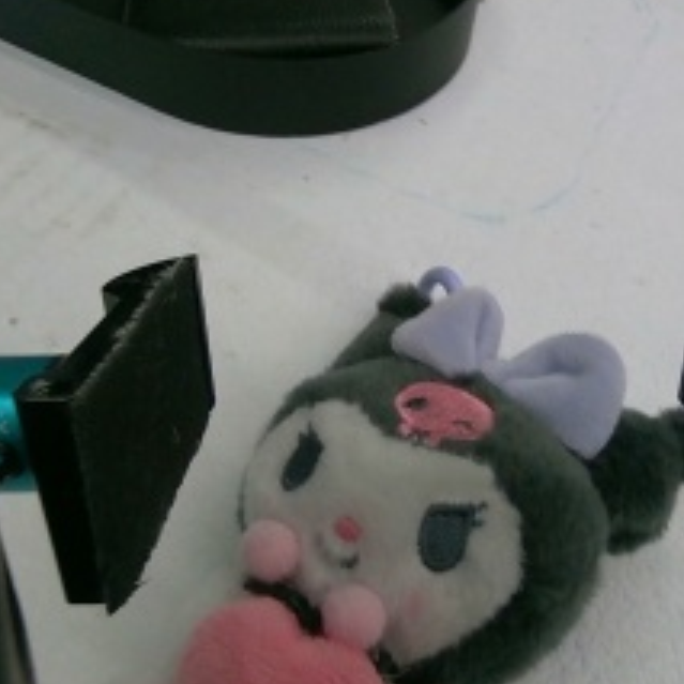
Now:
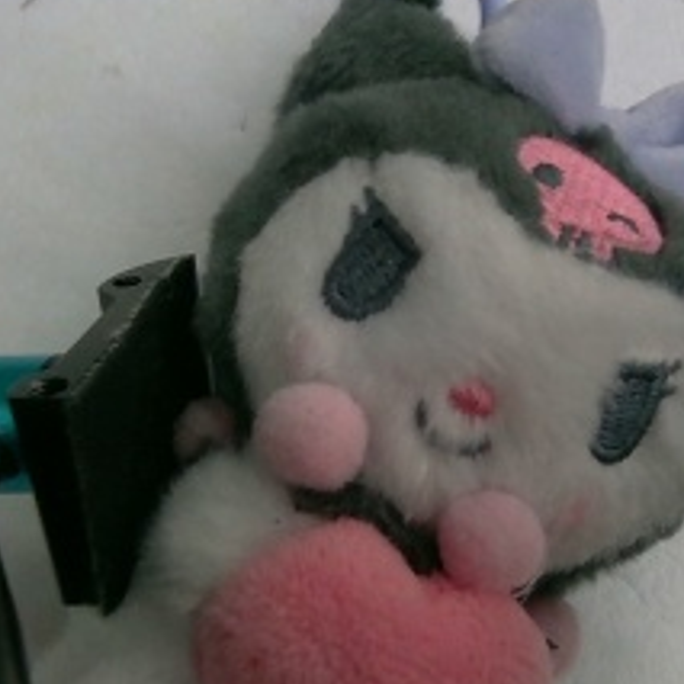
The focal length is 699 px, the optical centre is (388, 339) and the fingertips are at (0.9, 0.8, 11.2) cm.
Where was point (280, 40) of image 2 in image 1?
[342, 330]
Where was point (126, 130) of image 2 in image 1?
[235, 394]
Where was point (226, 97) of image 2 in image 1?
[300, 370]
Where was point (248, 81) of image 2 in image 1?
[316, 359]
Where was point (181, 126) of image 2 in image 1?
[270, 390]
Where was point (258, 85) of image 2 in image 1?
[322, 361]
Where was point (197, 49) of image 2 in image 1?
[285, 339]
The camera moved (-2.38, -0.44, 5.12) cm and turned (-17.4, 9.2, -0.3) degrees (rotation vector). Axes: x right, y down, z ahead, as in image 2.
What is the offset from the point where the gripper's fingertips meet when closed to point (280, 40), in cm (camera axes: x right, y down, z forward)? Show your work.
Same point in image 1: (342, 330)
Lens distortion: small
Without the rotation = (342, 330) rotated by (17.4, -9.2, 0.3) degrees = (221, 106)
Disparity in y = 106 - 40 = 66 px
Pixels from centre = 106 - 339 = -233 px
Depth = (focal length * move down - pixels from centre * move ahead) / disparity = (699 * (-0.44) - (-233) * 5.12) / 66 = (-307.56 - (-1192.96)) / 66 = 885.4 / 66 = 13.4 cm
Right of the camera = (x - centre x) * depth / focal length = (280 - 388) * 13.4 / 699 = -2.1 cm
Down from the camera = (y - centre y) * depth / focal length = (40 - 339) * 13.4 / 699 = -5.7 cm
Offset = (right, down, depth) - fingertips = (-2.1, -5.7, 13.4) - (0.9, 0.8, 11.2) = (-3.0, -6.5, 2.2) cm
Between the fingers? no
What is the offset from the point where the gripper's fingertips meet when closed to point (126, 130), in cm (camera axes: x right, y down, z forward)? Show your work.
Same point in image 1: (235, 394)
Lens distortion: small
Without the rotation = (235, 394) rotated by (17.4, -9.2, 0.3) degrees = (106, 175)
Disparity in y = 175 - 130 = 45 px
Pixels from centre = 175 - 339 = -164 px
Depth = (focal length * move down - pixels from centre * move ahead) / disparity = (699 * (-0.44) - (-164) * 5.12) / 45 = (-307.56 - (-839.68)) / 45 = 532.12 / 45 = 11.8 cm
Right of the camera = (x - centre x) * depth / focal length = (126 - 388) * 11.8 / 699 = -4.4 cm
Down from the camera = (y - centre y) * depth / focal length = (130 - 339) * 11.8 / 699 = -3.5 cm
Offset = (right, down, depth) - fingertips = (-4.4, -3.5, 11.8) - (0.9, 0.8, 11.2) = (-5.3, -4.3, 0.6) cm
Between the fingers? no
